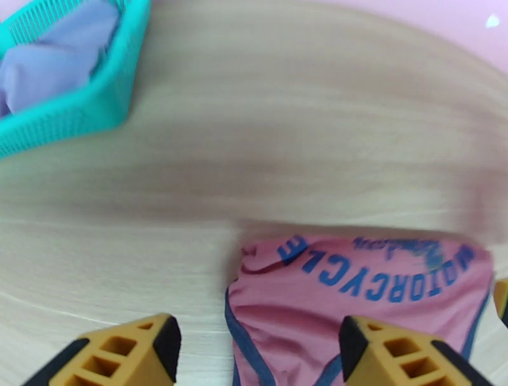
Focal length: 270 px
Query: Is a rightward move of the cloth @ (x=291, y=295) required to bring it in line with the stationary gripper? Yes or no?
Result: No.
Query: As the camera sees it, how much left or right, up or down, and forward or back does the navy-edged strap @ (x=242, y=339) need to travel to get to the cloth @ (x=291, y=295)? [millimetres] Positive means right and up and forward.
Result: (37, 33, 11)
